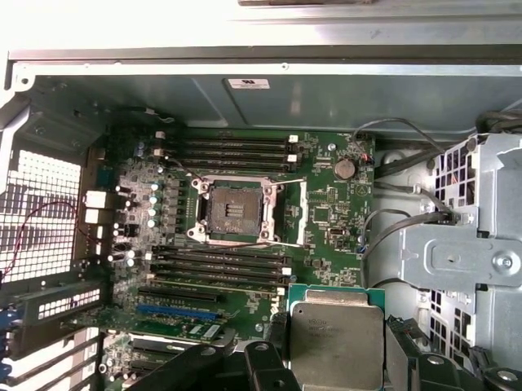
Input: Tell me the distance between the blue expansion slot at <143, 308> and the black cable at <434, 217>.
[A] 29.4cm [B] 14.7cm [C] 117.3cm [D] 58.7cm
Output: A
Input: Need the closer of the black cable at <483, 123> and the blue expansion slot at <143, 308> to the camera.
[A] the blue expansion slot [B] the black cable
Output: B
